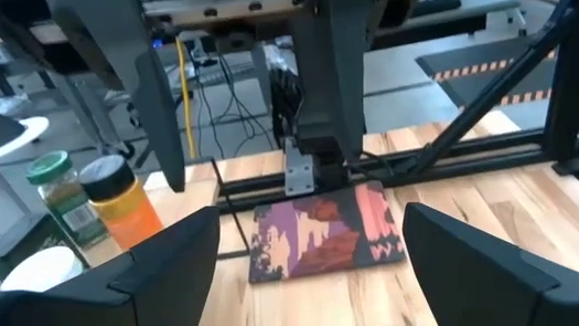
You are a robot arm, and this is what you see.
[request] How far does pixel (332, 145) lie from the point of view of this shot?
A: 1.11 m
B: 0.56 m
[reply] B: 0.56 m
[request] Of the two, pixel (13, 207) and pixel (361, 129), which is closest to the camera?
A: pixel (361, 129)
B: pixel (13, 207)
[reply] A: pixel (361, 129)
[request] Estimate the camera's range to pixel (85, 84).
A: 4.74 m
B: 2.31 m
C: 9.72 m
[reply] B: 2.31 m
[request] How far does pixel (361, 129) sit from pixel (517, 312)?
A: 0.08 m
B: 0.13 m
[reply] A: 0.08 m
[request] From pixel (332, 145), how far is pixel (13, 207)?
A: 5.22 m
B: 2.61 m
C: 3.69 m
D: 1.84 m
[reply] B: 2.61 m
